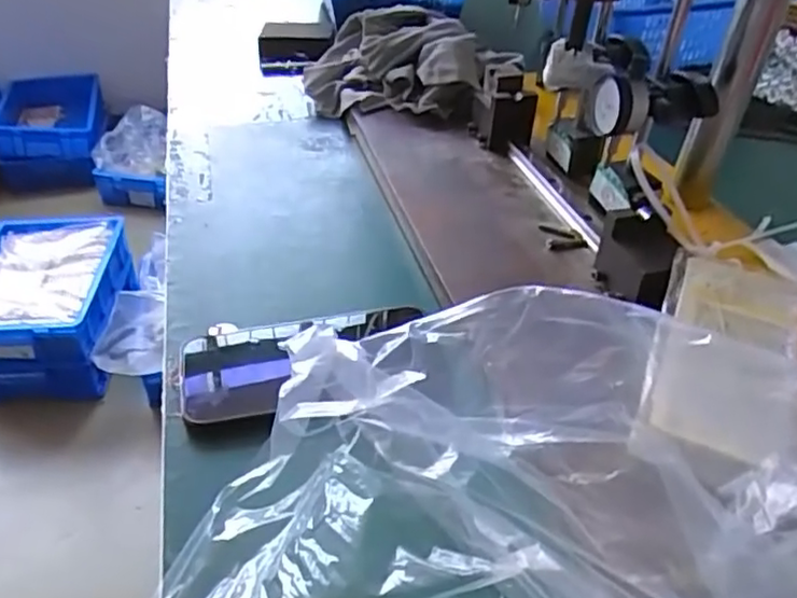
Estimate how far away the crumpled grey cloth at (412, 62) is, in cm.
72.3
